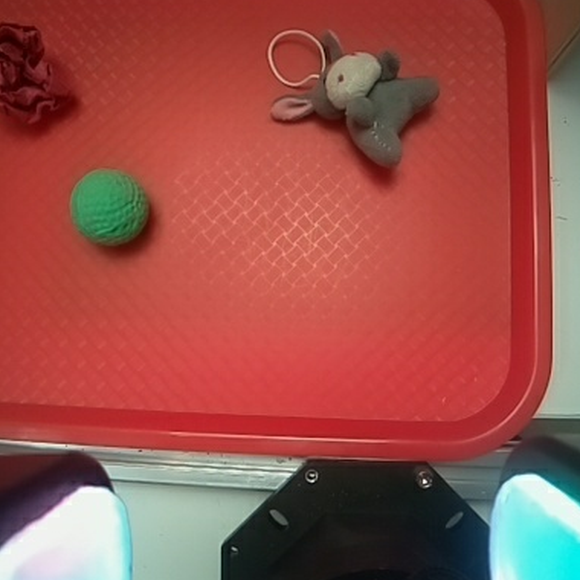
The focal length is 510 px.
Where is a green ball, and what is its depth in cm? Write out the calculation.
Pixel: (110, 208)
Edges: (70, 208), (148, 208)
Apparent size = 148 - 70 = 78 px
Actual size ≈ 4.0 cm
Distance = focal length · actual size / apparent size = 510 · 4.0 / 78 = 26.2 cm
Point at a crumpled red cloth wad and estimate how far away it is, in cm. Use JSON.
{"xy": [20, 74], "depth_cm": 27.0}
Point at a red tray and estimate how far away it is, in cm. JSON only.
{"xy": [225, 426], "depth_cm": 27.6}
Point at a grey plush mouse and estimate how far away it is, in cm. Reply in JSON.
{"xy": [364, 95], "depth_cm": 25.6}
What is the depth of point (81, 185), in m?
0.261
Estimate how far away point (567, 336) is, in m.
0.282
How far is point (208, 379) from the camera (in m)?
0.284
